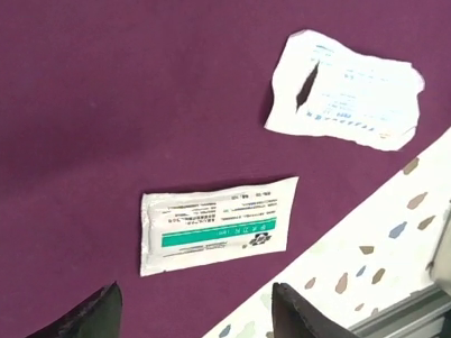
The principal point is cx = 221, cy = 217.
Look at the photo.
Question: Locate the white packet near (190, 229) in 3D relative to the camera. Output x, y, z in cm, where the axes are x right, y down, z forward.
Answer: [-1.7, 0.7, 23.3]

